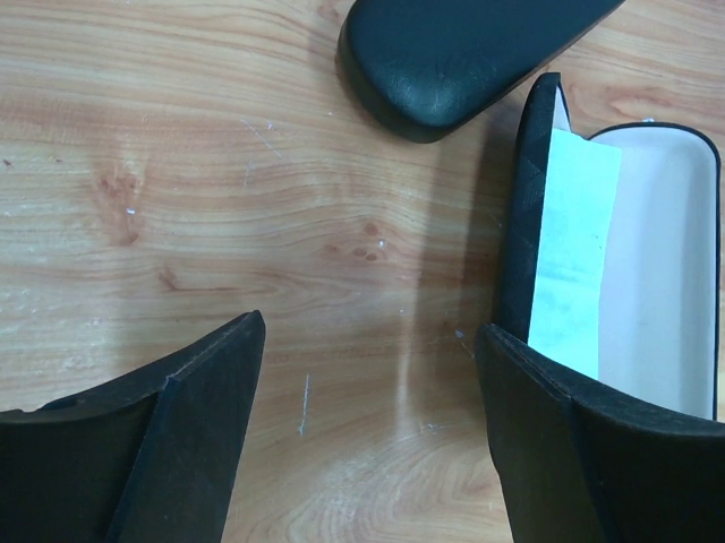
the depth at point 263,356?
0.161 m.

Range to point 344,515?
0.166 m.

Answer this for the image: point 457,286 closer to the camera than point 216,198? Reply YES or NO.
NO.

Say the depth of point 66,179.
0.145 m.

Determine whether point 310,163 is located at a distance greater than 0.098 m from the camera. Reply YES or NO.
YES.

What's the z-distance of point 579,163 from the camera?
0.198 m.

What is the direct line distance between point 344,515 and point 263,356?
0.068 m.

